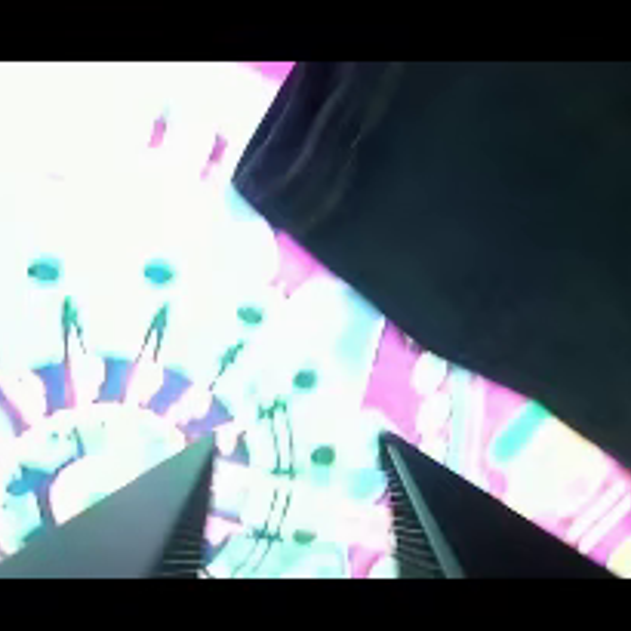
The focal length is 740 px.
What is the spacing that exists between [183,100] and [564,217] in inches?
5.91

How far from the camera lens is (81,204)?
23.9 cm

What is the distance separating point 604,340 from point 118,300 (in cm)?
20.3

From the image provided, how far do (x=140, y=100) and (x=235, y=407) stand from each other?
11.6cm

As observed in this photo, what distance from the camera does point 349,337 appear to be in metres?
0.289

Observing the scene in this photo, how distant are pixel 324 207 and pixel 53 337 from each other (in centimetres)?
10.3

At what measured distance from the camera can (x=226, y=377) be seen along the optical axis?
275mm

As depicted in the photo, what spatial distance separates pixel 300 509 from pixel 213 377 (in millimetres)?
72

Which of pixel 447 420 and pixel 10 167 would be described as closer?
pixel 10 167

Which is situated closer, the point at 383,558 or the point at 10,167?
the point at 10,167

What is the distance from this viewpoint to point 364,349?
0.293m

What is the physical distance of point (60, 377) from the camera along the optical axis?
0.829ft

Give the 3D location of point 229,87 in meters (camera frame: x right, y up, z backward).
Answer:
(-0.028, 0.075, -0.245)

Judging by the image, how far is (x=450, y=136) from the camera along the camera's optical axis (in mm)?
260

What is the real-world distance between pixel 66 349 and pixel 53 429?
30mm

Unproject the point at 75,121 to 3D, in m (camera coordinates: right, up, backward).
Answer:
(-0.076, 0.061, -0.231)

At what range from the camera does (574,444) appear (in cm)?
35.0

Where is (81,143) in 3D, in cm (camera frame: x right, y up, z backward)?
(-7.4, 5.5, -23.4)

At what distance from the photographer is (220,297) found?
0.265 m

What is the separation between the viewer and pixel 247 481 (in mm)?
291
